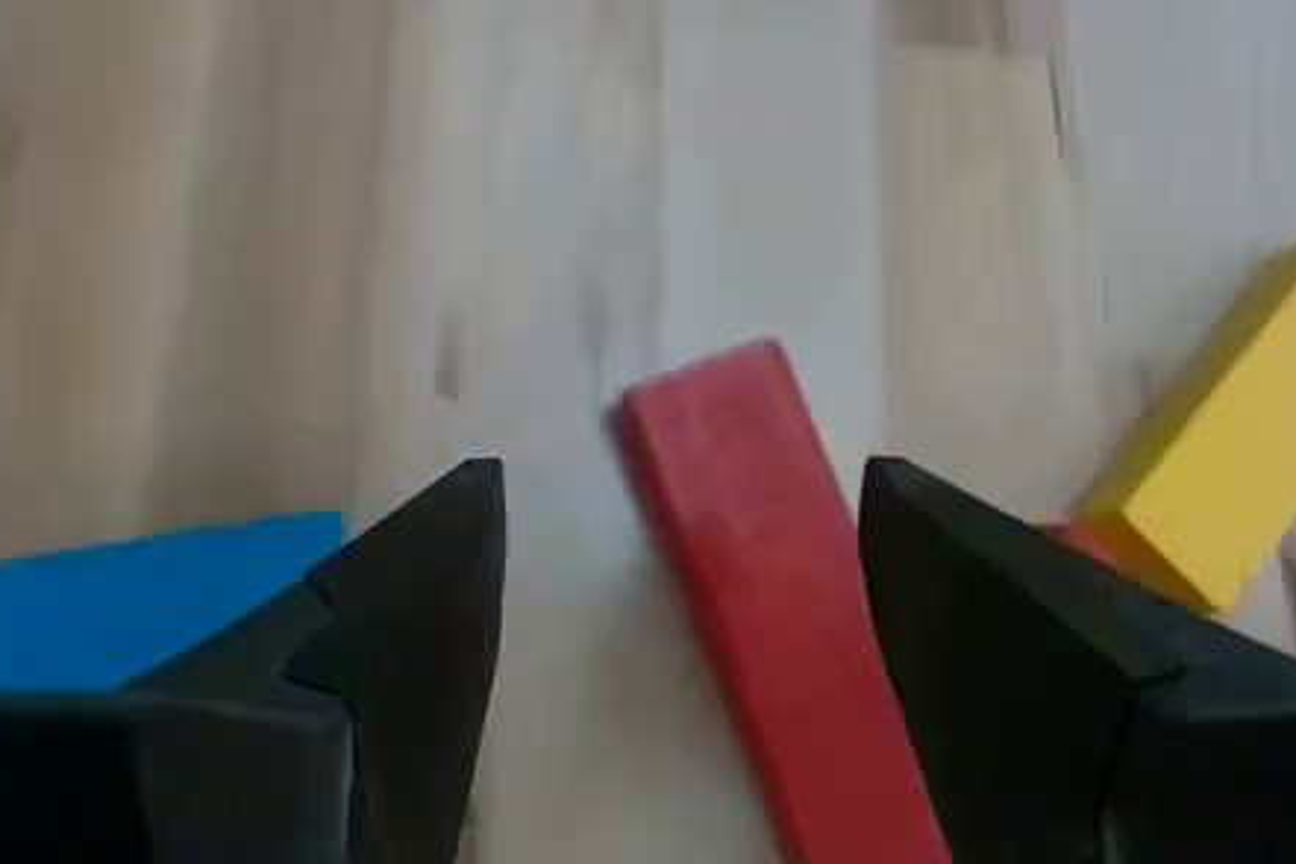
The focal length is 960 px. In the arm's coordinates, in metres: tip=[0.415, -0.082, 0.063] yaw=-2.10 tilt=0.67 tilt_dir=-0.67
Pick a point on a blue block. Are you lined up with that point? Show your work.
Blue block: at (74, 606)
Spot straight below the gripper: (606, 549)
Gap right in the image ≈ -0.083 m
Gap up in the image ≈ -0.012 m
Image right, in the arm's axes = (cos(yaw), sin(yaw)) = (cos(-2.10), sin(-2.10)) = (-0.505, -0.863)
Image up, in the arm's axes = (-sin(yaw), cos(yaw)) = (0.863, -0.505)
Move = gap right × image right + gap up × image up = -0.083 × (-0.505, -0.863) + (-0.012) × (0.863, -0.505) = (0.032, 0.078) m
Goal = tip + move = (0.415, -0.082) + (0.032, 0.078) = (0.447, -0.004) m
Length of the move = √(0.032² + 0.078²) = 0.084 m
Lined up (within 0.02 m)? 0.084 ≥ 0.02, so no
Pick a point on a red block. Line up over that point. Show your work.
Red block: at (771, 577)
Spot straight below the gripper: (606, 549)
Gap right in the image ≈ 0.026 m
Gap up in the image ≈ -0.005 m
Image right, in the arm's axes = (cos(yaw), sin(yaw)) = (cos(-2.10), sin(-2.10)) = (-0.505, -0.863)
Image up, in the arm's axes = (-sin(yaw), cos(yaw)) = (0.863, -0.505)
Move = gap right × image right + gap up × image up = 0.026 × (-0.505, -0.863) + (-0.005) × (0.863, -0.505) = (-0.017, -0.020) m
Goal = tip + move = (0.415, -0.082) + (-0.017, -0.020) = (0.398, -0.102) m
Length of the move = √((-0.017)² + (-0.020)²) = 0.026 m
Lined up already (within 0.02 m)? 0.026 ≥ 0.02, so no
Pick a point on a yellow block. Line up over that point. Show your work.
Yellow block: at (1259, 409)
Spot straight below the gripper: (606, 549)
Gap right in the image ≈ 0.118 m
Gap up in the image ≈ 0.025 m
Image right, in the arm's axes = (cos(yaw), sin(yaw)) = (cos(-2.10), sin(-2.10)) = (-0.505, -0.863)
Image up, in the arm's axes = (-sin(yaw), cos(yaw)) = (0.863, -0.505)
Move = gap right × image right + gap up × image up = 0.118 × (-0.505, -0.863) + 0.025 × (0.863, -0.505) = (-0.038, -0.114) m
Goal = tip + move = (0.415, -0.082) + (-0.038, -0.114) = (0.377, -0.196) m
Length of the move = √((-0.038)² + (-0.114)²) = 0.120 m
Lined up already (within 0.02 m)? 0.120 ≥ 0.02, so no
